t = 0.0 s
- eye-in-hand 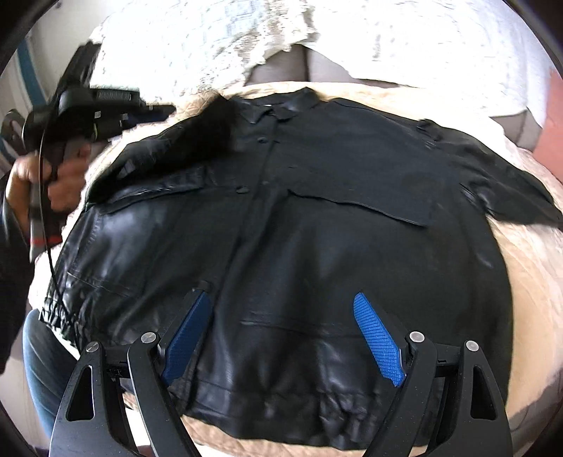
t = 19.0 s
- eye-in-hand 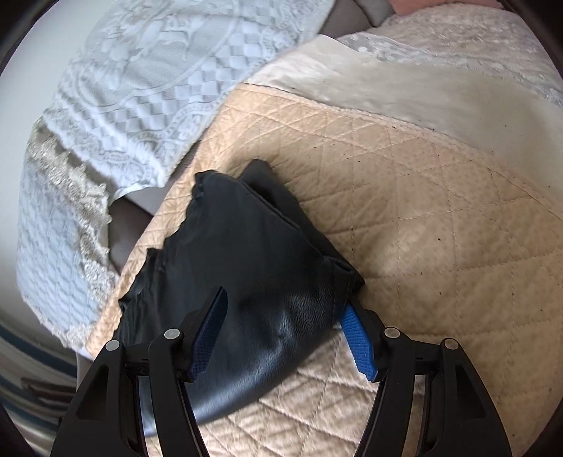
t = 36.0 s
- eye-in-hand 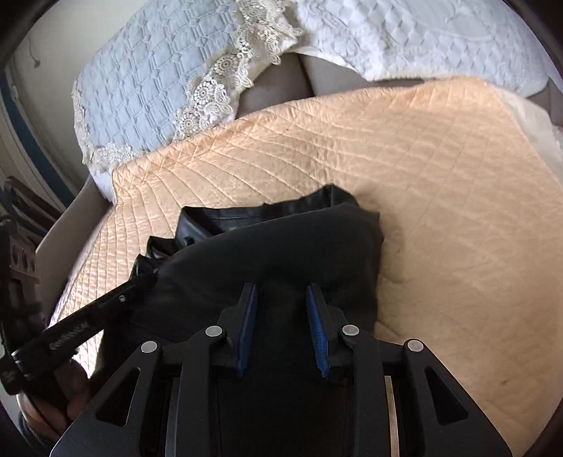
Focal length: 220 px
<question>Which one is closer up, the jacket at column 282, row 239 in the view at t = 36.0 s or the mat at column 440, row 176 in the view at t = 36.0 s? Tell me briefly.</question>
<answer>The jacket, it seems.</answer>
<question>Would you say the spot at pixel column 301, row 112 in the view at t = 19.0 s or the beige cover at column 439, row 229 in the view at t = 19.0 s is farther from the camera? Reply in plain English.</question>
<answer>The spot at pixel column 301, row 112 in the view at t = 19.0 s, I'd say.</answer>
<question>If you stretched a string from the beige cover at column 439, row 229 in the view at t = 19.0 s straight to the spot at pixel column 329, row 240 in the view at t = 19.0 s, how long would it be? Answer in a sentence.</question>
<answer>I'd say 65 mm.</answer>
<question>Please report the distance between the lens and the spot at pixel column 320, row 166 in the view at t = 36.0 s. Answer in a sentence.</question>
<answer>The spot at pixel column 320, row 166 in the view at t = 36.0 s sits about 264 mm away.</answer>
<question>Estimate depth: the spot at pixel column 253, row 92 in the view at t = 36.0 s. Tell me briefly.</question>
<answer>Depth: 329 mm.</answer>
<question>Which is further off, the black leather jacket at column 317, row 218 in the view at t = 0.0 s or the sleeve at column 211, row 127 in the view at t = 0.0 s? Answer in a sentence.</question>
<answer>The sleeve is the more distant one.</answer>
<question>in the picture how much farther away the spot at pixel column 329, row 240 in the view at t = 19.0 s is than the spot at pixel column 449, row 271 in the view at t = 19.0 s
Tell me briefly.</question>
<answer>Around 56 mm deeper.</answer>
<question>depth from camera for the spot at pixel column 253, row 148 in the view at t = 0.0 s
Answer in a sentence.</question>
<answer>That's 312 mm.</answer>
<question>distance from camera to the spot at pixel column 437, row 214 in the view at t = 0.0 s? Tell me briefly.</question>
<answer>About 175 mm.</answer>
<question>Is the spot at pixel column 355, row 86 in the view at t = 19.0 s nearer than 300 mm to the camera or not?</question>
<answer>yes</answer>
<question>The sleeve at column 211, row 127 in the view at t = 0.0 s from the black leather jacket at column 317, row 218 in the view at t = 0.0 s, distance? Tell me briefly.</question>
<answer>287 mm</answer>
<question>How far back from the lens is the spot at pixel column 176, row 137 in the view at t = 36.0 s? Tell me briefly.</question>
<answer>Around 397 mm.</answer>
